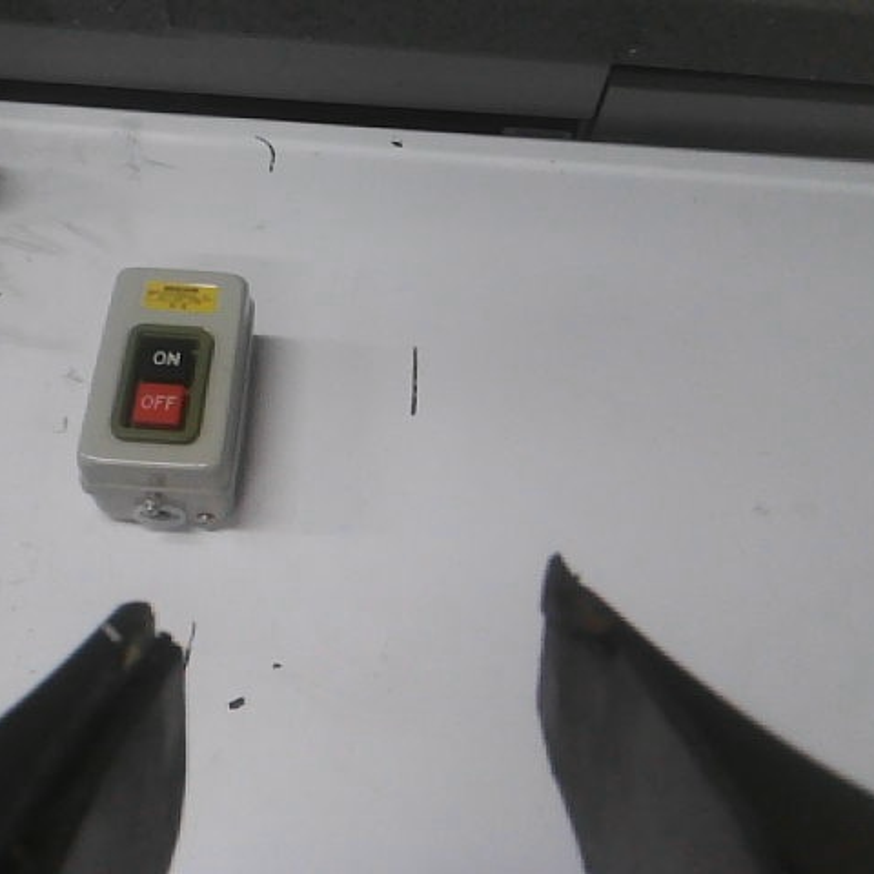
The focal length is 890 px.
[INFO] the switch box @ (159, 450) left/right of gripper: Left
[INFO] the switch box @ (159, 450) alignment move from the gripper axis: Left 7.1 cm / down 5.7 cm
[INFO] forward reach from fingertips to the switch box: 20.7 cm
